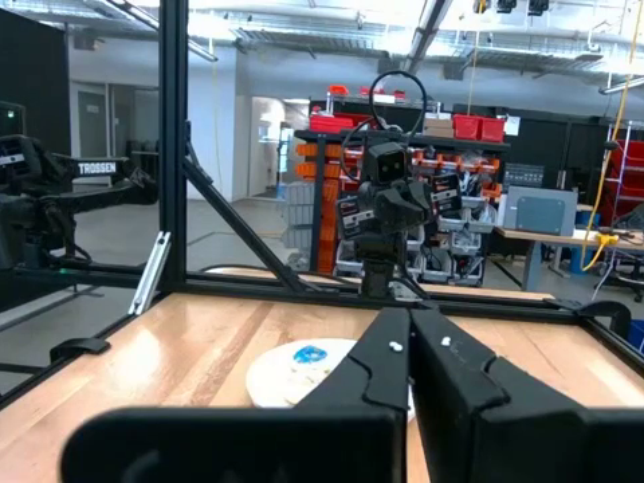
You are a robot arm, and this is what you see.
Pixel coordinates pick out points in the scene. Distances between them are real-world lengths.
spatial distance the point at (444, 46) to the point at (595, 152): 1.89 metres
spatial distance the point at (326, 231) to the point at (294, 248): 0.30 metres
spatial distance the point at (580, 103) to the point at (325, 31): 2.82 metres
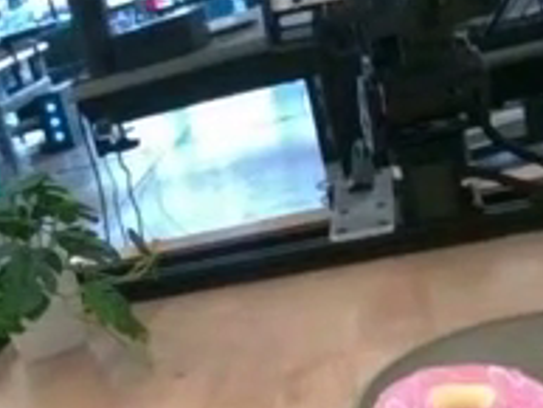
spatial distance the point at (384, 220) to the point at (226, 85): 0.66 metres
spatial distance the point at (400, 268) to the point at (209, 49): 0.76 metres
spatial distance the point at (32, 285) to the point at (271, 350): 0.19 metres
